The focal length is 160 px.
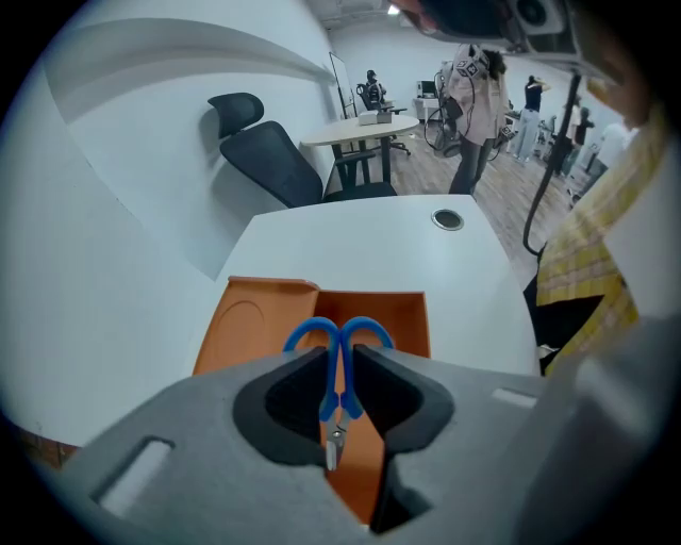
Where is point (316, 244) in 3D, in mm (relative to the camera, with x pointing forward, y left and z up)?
(315, 49, 50)

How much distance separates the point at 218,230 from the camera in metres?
0.516

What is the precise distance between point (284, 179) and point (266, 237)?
419 millimetres

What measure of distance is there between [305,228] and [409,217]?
8.74 inches

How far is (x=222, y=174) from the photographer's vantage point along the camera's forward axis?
504 mm

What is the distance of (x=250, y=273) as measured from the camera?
322mm

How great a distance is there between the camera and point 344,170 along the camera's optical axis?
3.065ft

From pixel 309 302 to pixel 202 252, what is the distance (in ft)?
1.737

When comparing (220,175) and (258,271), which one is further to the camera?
(220,175)

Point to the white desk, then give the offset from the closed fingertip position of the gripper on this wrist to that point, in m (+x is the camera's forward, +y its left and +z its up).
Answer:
[362,246], offset (0.174, -0.030, 0.095)

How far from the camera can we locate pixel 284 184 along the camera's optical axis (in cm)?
62.7

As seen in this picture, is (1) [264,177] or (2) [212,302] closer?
(2) [212,302]

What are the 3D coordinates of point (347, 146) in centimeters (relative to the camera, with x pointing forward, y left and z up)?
(222.8, -10.3, 200.4)

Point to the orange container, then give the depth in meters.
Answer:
(255, 318), 0.176 meters

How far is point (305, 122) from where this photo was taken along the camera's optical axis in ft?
3.780

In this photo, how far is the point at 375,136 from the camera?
29.52 inches

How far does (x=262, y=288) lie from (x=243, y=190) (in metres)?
0.673

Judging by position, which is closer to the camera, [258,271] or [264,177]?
[258,271]

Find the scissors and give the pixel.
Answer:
(336,392)

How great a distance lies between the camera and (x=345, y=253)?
283 millimetres
